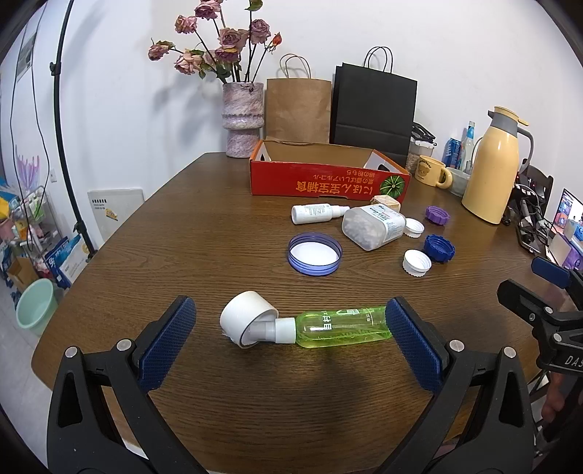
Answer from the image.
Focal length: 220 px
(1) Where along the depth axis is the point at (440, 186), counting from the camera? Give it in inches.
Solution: about 22.7 in
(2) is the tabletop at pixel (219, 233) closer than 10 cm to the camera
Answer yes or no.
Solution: no
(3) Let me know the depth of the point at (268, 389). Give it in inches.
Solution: about 5.6 in
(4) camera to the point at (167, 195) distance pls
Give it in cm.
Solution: about 42.1 cm
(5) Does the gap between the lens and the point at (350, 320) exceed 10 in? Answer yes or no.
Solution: no
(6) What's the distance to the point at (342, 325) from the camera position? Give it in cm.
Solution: about 16.7 cm
